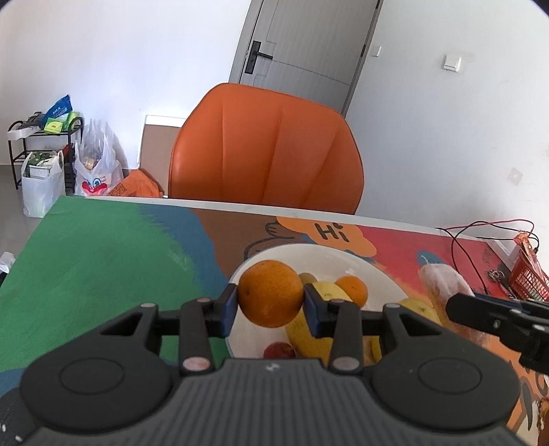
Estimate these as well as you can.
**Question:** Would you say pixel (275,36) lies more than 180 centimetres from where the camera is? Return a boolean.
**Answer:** false

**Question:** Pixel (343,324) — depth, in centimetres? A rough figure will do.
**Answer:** 8 centimetres

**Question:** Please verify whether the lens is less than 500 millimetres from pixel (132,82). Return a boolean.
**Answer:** false

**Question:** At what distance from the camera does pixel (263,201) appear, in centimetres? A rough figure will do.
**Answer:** 66 centimetres

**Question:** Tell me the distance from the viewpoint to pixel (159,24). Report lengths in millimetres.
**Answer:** 1070 millimetres

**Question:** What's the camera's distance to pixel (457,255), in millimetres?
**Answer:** 460 millimetres

